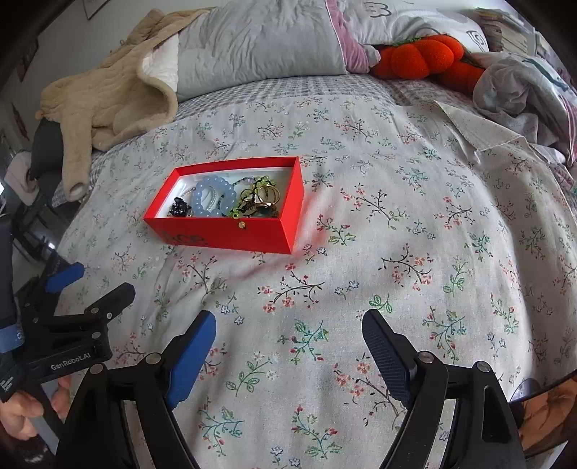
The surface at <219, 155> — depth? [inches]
15.5 in
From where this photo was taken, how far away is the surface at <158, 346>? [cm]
19.3 cm
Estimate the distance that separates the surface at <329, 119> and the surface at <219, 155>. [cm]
22.3 cm
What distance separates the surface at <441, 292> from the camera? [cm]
17.3 cm
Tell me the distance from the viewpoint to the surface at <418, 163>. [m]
0.265 m
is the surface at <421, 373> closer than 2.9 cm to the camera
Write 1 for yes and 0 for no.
0
